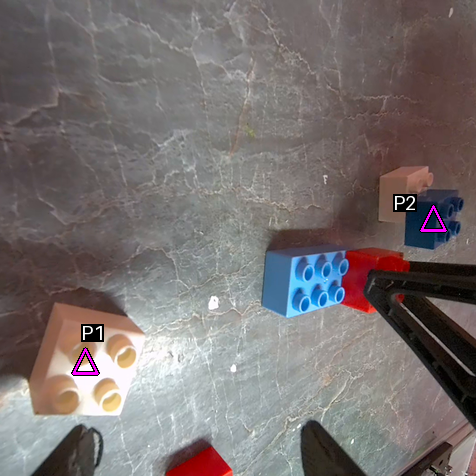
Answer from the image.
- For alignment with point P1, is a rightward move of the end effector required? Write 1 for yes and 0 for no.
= 0
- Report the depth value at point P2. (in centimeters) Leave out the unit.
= 20.4
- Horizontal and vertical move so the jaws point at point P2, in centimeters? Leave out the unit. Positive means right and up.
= (+16.0, +2.4)
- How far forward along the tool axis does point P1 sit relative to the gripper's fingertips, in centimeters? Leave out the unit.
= 1.5
